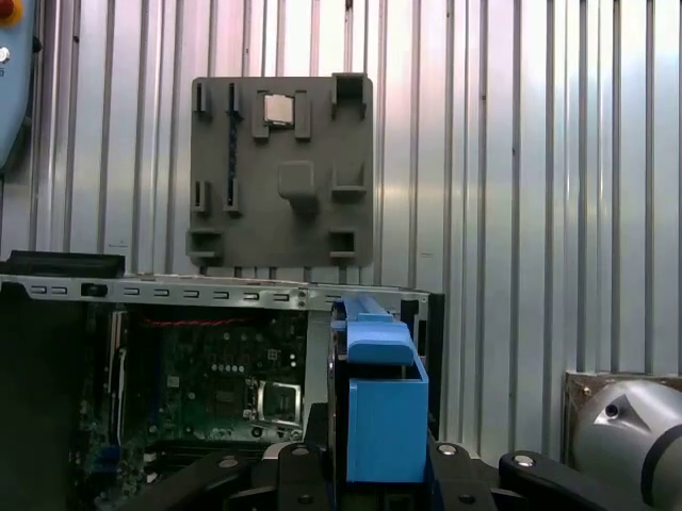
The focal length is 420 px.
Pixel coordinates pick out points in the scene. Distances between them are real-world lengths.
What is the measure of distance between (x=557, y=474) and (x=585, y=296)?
1.485ft

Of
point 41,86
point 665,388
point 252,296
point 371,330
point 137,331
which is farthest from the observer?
point 41,86

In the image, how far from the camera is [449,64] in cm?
49.8

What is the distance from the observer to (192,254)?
0.44m

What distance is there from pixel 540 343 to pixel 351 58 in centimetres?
40.1

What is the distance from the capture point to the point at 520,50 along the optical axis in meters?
0.50

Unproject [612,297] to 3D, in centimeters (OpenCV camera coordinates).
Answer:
(32.0, 4.3, 49.0)

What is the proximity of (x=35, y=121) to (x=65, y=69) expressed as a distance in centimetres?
7.1

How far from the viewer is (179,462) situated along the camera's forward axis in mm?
439

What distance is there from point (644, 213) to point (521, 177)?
0.15 m

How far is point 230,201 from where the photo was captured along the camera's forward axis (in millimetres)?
464

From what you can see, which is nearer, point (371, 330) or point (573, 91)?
point (371, 330)

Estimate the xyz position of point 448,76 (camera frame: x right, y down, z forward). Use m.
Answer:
(0.130, -0.218, 0.498)

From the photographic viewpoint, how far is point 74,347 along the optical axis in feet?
1.46

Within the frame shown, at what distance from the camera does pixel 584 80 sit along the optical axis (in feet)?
1.64

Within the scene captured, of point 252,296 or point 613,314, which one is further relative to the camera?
point 613,314

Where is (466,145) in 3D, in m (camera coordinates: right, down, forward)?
(0.150, -0.135, 0.495)

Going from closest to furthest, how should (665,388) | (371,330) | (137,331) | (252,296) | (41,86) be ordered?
(371,330)
(252,296)
(137,331)
(665,388)
(41,86)

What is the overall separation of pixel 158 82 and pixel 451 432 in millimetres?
532

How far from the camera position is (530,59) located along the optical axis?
499mm

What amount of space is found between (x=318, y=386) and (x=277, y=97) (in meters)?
0.32

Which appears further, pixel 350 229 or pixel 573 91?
pixel 573 91

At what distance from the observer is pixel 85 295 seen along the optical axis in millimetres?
310
